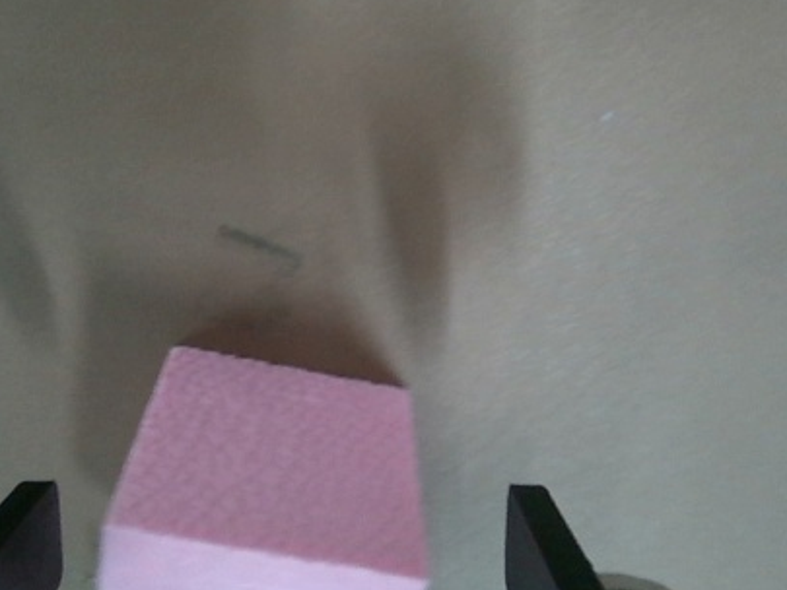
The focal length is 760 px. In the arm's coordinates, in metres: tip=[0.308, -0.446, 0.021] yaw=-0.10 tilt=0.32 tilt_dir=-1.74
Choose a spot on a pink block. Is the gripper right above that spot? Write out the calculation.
Pink block: at (267, 548)
Where the gripper would land: (283, 527)
Offset right in the image ~ 0.001 m
Offset up in the image ~ 0.022 m (as if seen from straight overhead; perspective puts the point's pixel below the landing spot)
Image right, in the arm's axes = (cos(yaw), sin(yaw)) = (cos(-0.10), sin(-0.10)) = (0.995, -0.100)
Image up, in the arm's axes = (-sin(yaw), cos(yaw)) = (0.100, 0.995)
Move = offset right * image right + offset up * image up = 0.001 * (0.995, -0.100) + 0.022 * (0.100, 0.995) = (0.003, 0.022) m
Goal = tip + move = (0.308, -0.446) + (0.003, 0.022) = (0.311, -0.424) m
Length of the move = sqrt(0.003**2 + 0.022**2) = 0.022 m
Lined up (within 0.02 m)? 0.022 >= 0.02, so no
